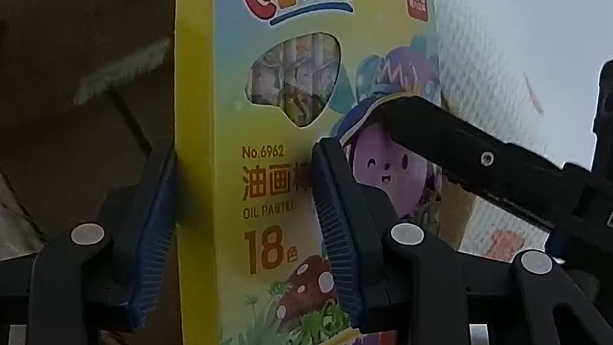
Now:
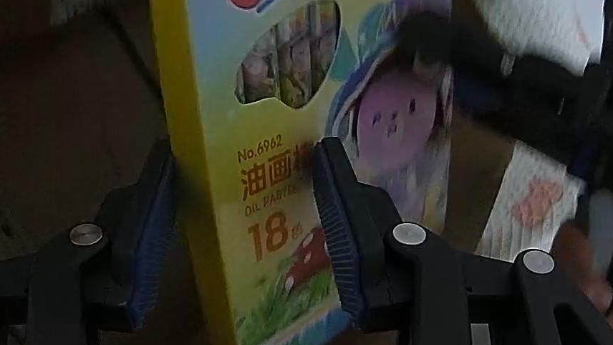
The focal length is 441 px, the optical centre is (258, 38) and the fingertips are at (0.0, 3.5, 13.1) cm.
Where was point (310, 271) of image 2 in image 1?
[303, 306]
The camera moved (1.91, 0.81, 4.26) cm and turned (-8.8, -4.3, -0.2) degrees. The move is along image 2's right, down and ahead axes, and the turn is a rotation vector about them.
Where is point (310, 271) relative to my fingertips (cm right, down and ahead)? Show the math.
Match in image 1: (303, 306)
Lens distortion: too large to triangulate
Estimated depth ≈ 13.0 cm
Right of the camera ≈ 1.7 cm
Down from the camera ≈ 7.6 cm
From the fingertips = (right, down, depth) - fingertips = (1.7, 7.6, 13.0) - (0.0, 3.5, 13.1) = (1.7, 4.1, -0.1) cm
Between the fingers? no
